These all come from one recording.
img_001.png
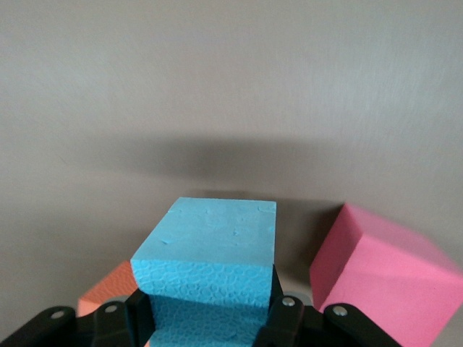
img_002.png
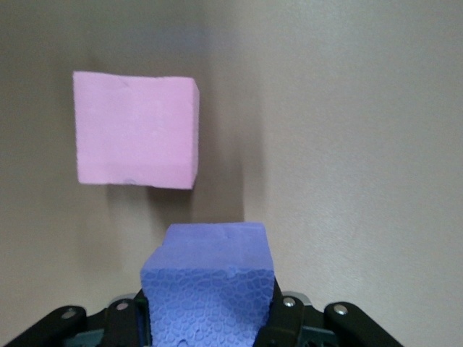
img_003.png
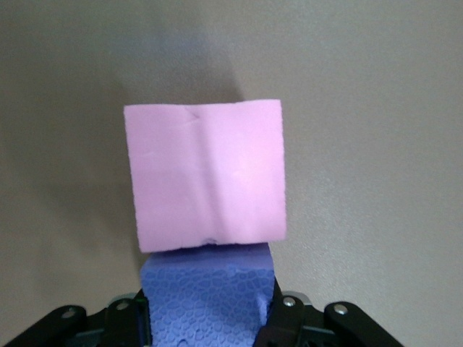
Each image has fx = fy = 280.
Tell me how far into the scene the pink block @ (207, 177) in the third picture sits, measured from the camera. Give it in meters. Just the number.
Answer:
0.114
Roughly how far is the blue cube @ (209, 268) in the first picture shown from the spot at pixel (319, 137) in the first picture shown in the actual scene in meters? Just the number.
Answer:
0.128
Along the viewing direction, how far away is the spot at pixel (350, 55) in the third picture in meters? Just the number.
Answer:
0.167
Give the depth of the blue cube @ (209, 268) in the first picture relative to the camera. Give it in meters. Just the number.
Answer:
0.108
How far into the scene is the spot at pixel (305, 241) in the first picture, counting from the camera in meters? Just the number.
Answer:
0.211
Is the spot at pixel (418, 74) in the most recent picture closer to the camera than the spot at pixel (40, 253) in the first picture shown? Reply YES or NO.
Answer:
YES
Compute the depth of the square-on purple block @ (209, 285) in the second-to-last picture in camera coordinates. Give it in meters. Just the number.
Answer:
0.111
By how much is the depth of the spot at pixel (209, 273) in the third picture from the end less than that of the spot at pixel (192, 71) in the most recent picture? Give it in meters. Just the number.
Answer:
0.059
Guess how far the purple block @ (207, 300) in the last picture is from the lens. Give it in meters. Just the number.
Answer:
0.112
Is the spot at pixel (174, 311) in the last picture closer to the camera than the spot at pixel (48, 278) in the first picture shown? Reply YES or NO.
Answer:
YES
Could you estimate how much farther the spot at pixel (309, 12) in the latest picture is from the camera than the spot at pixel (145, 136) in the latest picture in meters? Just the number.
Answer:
0.053
